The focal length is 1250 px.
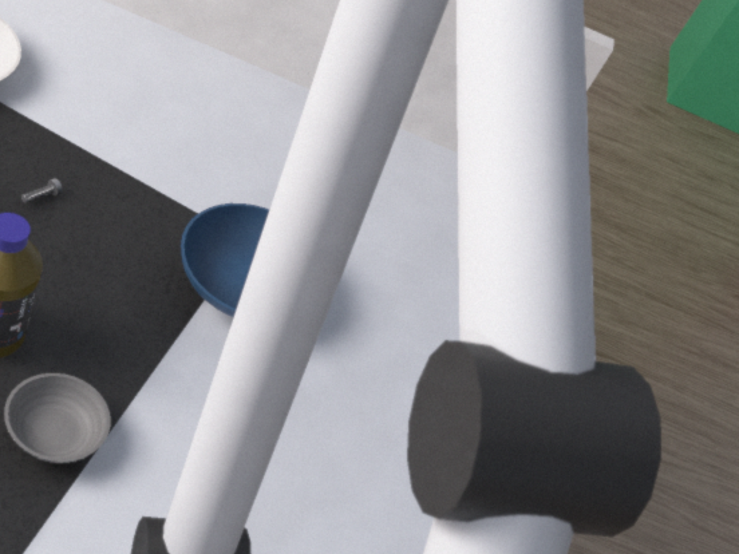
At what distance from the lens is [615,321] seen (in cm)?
245.6

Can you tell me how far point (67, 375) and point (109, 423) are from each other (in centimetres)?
5.5

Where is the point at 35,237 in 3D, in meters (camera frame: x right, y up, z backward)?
(-0.303, 0.036, -1.122)

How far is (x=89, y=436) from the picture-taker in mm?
998

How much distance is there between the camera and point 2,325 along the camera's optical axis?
3.254 feet

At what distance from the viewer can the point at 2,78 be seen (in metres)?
1.20

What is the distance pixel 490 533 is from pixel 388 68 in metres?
0.23

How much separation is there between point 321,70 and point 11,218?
0.47 m

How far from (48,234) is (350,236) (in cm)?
59.2

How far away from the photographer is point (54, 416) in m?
1.00

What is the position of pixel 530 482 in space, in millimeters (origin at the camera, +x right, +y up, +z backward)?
(50, -64, -388)

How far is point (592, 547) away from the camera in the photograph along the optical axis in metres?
2.07

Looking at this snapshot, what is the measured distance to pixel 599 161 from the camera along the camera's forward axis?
109.60 inches

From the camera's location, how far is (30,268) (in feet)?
3.18

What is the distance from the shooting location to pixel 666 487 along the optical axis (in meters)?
2.22

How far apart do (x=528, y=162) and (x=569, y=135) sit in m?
0.02

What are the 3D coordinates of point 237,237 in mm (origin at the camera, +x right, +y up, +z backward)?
(-127, 38, -1195)

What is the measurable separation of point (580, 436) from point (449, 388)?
0.147 feet
